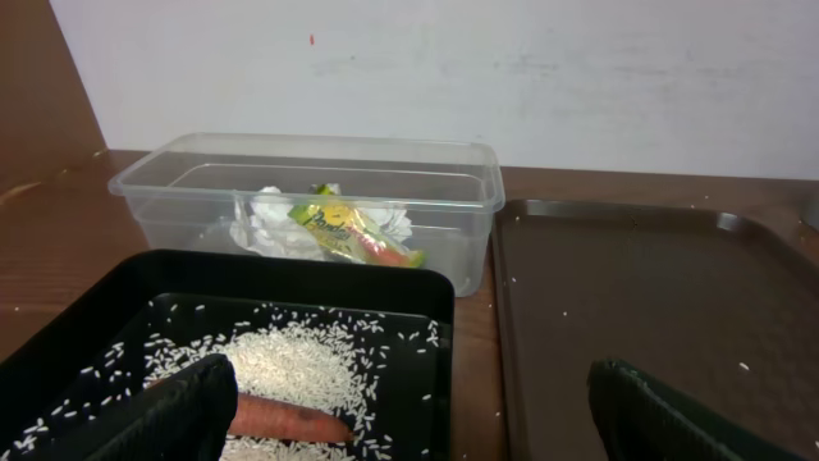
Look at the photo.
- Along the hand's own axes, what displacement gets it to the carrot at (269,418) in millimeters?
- Left by 85 millimeters / down by 136 millimeters / forward by 101 millimeters
